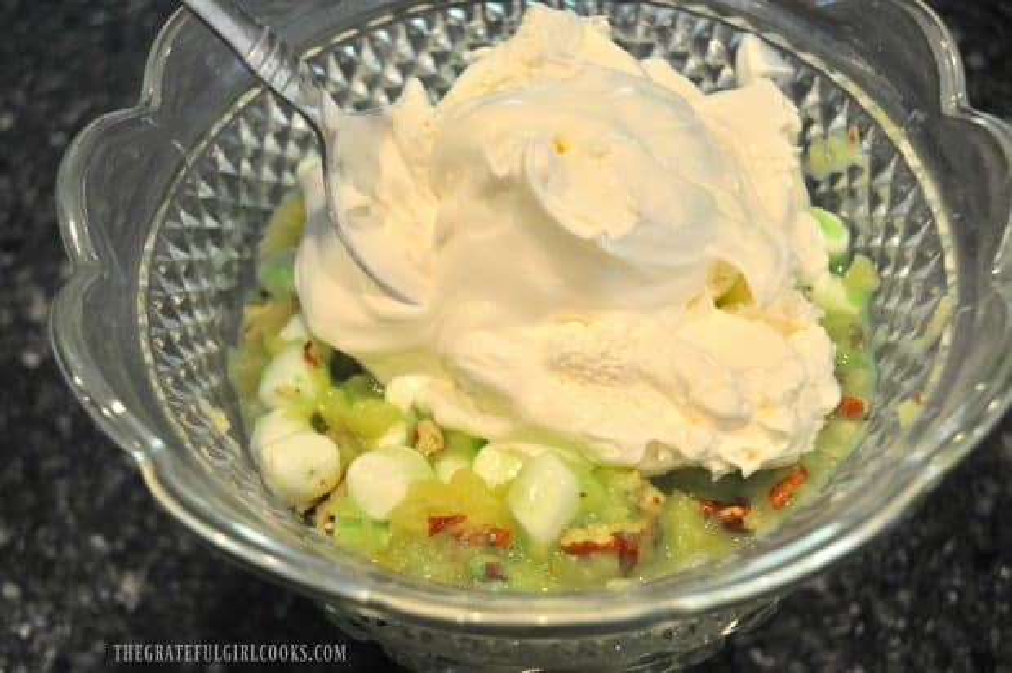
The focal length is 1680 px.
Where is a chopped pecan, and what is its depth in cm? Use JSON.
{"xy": [606, 543], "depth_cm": 29.7}
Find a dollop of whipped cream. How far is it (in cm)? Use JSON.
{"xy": [580, 255], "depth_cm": 29.9}
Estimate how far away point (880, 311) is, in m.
0.34
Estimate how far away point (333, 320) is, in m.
0.32
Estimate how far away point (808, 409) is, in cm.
30.3
